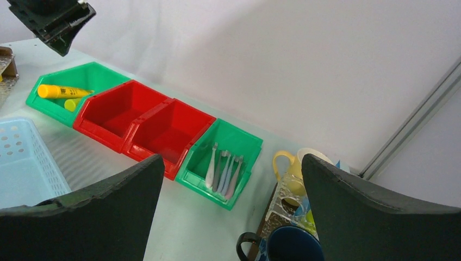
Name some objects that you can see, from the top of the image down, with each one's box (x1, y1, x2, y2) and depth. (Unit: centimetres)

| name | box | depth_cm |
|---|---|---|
| green plastic bin | [26, 62, 130, 127] | 60.3 |
| red plastic bin | [73, 80, 170, 153] | 54.8 |
| yellow tube | [38, 84, 92, 99] | 48.0 |
| yellow tube | [64, 98, 81, 112] | 48.1 |
| red plastic bin | [122, 99, 216, 180] | 58.3 |
| light blue plastic basket | [0, 118, 71, 208] | 38.8 |
| green plastic bin | [176, 119, 263, 210] | 43.3 |
| toothbrush | [205, 142, 218, 189] | 41.6 |
| toothbrush | [212, 152, 223, 192] | 43.1 |
| toothbrush | [225, 156, 243, 200] | 40.8 |
| dish rack | [265, 173, 319, 240] | 36.0 |
| dark blue mug | [236, 225, 325, 261] | 32.5 |

